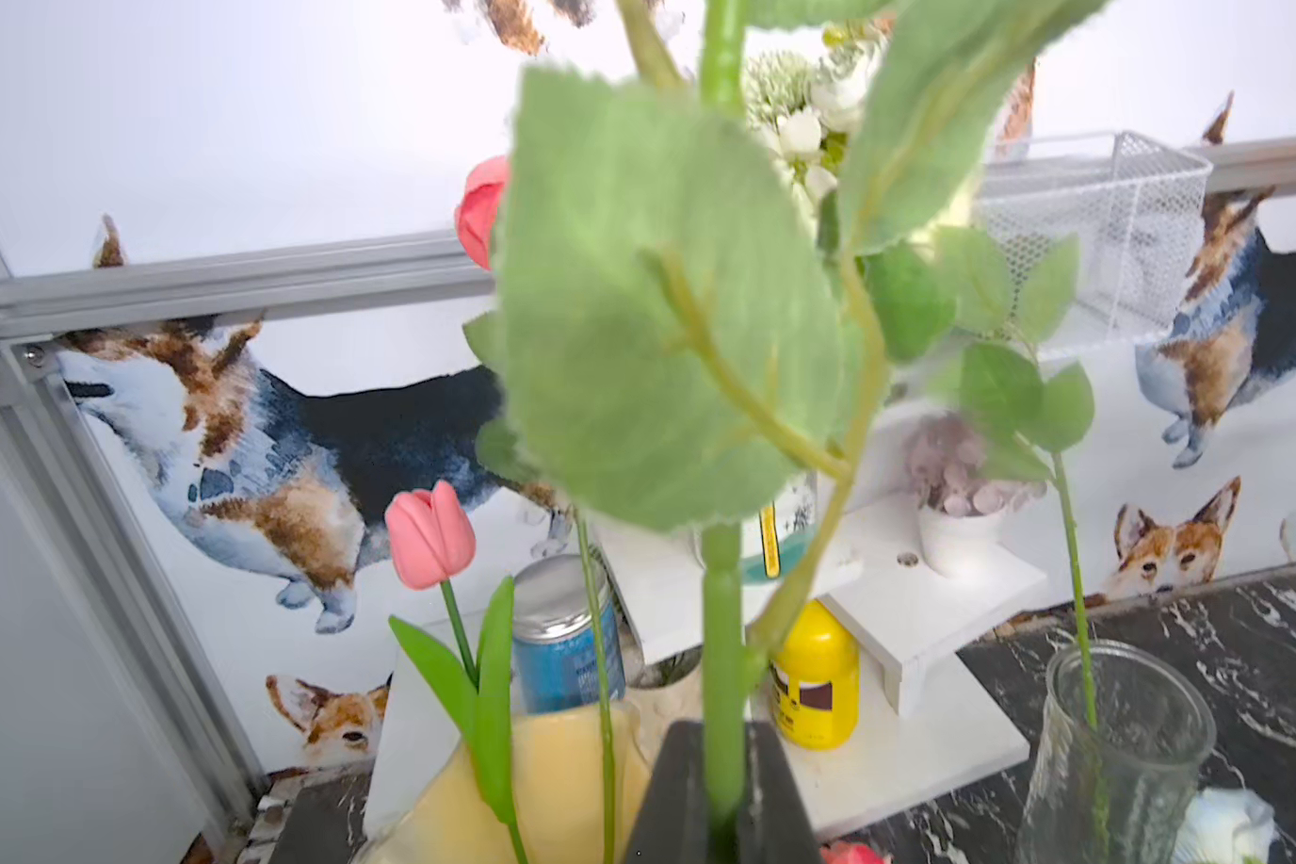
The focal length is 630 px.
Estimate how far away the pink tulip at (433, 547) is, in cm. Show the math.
Physical size ≈ 4.2 cm
Opposite edges: (415, 491), (445, 581)
Size in pixels = √((445 - 415)² + (581 - 491)²) = 95 px
Depth = focal length × physical size / size in pixels = 630 × 4.2 / 95 = 27.9 cm
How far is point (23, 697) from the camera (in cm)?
40.6
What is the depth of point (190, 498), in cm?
48.2
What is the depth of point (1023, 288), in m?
0.32
